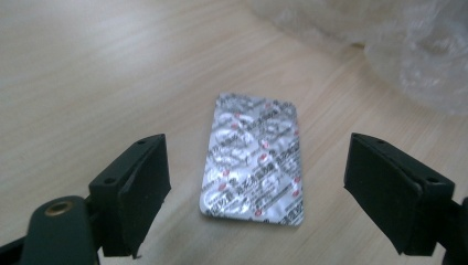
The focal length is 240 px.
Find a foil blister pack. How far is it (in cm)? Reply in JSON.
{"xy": [254, 160], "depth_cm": 14.6}
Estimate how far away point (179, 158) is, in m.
0.150
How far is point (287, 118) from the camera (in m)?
0.166
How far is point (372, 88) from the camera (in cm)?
20.3
